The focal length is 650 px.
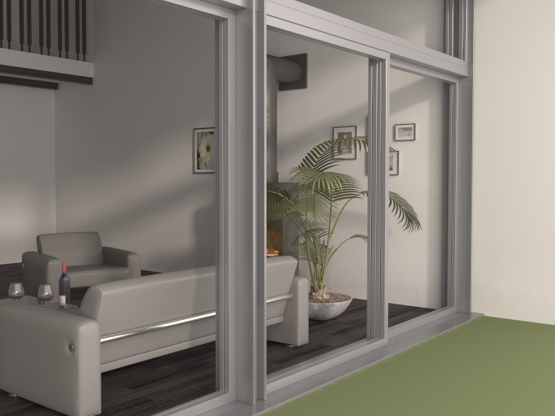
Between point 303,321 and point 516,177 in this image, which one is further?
point 516,177

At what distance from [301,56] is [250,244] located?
4.17m

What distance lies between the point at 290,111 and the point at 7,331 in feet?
14.7

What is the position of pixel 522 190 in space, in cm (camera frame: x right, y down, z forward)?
(219, -16, 596)

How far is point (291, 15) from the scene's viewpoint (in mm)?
3912

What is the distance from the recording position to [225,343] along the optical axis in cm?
369

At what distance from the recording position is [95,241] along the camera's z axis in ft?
22.6

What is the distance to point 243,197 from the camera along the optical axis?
365 centimetres

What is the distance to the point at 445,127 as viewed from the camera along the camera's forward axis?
626 cm

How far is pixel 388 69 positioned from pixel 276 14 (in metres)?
1.39

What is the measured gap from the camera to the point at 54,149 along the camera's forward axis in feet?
33.7

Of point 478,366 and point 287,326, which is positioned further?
point 287,326

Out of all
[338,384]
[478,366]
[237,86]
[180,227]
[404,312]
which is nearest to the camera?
[237,86]

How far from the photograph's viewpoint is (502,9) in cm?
600

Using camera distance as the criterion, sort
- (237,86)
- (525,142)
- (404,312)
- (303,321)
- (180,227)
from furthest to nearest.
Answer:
1. (180,227)
2. (404,312)
3. (525,142)
4. (303,321)
5. (237,86)

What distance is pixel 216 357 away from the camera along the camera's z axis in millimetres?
3815

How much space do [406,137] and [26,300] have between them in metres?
3.87

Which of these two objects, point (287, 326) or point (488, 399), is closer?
point (488, 399)

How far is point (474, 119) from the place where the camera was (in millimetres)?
6191

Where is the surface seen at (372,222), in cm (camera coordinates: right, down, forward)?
(72, 11, 500)

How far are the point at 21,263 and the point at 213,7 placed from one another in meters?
7.44

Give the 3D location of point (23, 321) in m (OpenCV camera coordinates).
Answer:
(-1.43, 0.64, 3.63)

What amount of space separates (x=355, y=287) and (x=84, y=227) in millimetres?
4770
